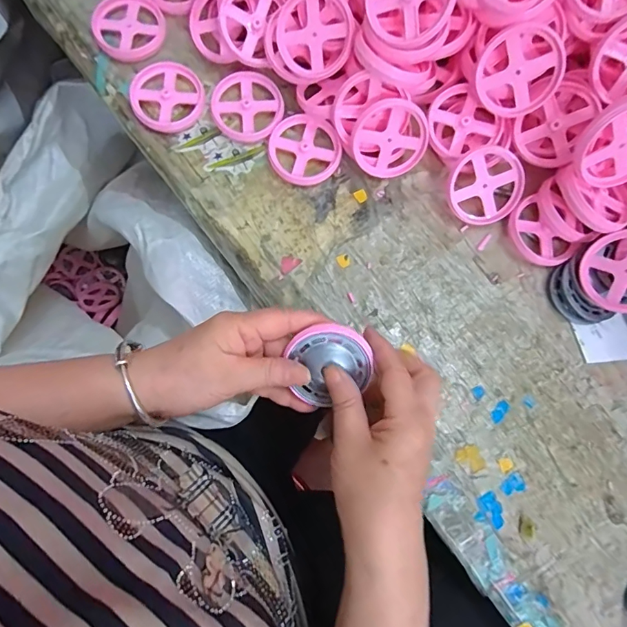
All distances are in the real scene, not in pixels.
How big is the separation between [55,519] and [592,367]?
1.318 ft

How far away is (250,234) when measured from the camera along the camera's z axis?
384 mm

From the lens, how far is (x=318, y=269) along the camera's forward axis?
381 millimetres

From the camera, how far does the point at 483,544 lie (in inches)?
13.42

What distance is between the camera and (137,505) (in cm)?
23.0

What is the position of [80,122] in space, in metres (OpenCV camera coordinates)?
(-0.297, -0.243, 0.555)

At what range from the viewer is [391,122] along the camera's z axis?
365 millimetres

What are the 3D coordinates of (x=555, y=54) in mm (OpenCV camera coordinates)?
(189, -202, 340)

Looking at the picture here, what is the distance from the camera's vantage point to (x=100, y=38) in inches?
15.63

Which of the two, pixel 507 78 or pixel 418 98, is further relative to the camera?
pixel 418 98

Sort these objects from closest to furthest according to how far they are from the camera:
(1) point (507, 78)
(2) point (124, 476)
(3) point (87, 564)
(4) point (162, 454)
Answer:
(3) point (87, 564), (2) point (124, 476), (4) point (162, 454), (1) point (507, 78)

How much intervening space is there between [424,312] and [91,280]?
0.645 metres

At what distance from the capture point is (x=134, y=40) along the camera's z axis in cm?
40.5

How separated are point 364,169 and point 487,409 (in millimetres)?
234

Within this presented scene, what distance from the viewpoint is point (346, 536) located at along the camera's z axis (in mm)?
256

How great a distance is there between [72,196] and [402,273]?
1.367 feet

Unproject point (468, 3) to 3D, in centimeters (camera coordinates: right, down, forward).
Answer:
(11.9, -23.9, 33.5)

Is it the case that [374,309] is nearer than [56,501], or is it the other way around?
[56,501]

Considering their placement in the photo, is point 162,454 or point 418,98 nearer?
point 162,454

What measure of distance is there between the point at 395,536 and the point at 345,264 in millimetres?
217

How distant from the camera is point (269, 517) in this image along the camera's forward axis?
1.023 ft

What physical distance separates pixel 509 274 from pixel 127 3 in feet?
1.427

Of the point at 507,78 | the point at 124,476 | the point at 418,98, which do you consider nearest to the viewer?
the point at 124,476
